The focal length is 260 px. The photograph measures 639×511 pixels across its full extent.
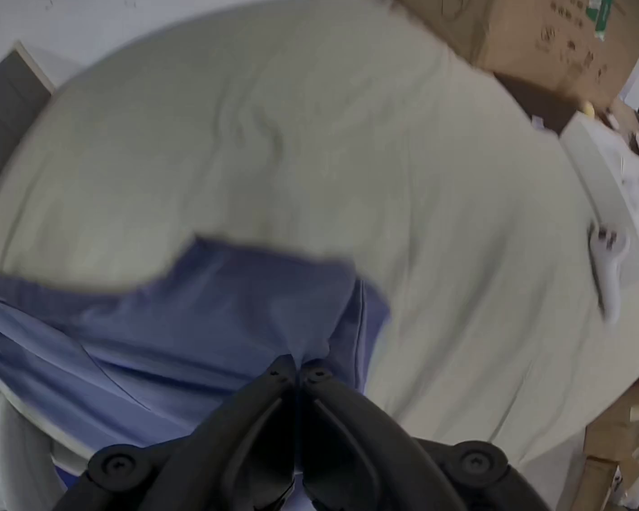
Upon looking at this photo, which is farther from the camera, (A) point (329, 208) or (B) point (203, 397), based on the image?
(A) point (329, 208)

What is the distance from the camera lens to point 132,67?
16.87 inches

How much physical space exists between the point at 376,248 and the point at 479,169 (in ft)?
0.565

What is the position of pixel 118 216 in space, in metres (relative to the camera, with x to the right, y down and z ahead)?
(-0.242, -0.047, 0.245)

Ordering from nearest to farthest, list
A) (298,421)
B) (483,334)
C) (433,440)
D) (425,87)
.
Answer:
(298,421) → (433,440) → (483,334) → (425,87)

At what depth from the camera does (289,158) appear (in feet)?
0.860

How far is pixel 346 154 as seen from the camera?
26.3 centimetres

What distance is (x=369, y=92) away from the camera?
0.306 metres

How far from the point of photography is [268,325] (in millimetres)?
204

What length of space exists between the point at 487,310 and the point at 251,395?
0.215m

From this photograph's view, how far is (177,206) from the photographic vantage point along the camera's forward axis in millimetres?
245

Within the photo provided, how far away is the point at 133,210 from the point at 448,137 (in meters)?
0.392

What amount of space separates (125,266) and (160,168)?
13.1 cm

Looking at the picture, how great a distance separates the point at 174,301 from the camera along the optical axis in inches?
8.29

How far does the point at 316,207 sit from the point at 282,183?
0.150 feet

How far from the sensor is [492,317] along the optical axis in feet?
0.646

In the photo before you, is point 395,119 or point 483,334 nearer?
point 483,334

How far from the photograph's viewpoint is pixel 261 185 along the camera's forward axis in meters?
0.250

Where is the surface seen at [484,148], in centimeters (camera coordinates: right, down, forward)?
(21.5, -13.5, 26.9)

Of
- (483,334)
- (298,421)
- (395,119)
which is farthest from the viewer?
(395,119)

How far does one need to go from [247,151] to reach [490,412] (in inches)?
14.15

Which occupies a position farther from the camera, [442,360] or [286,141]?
[286,141]

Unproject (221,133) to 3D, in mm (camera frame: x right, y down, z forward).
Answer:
(-121, -154, 283)
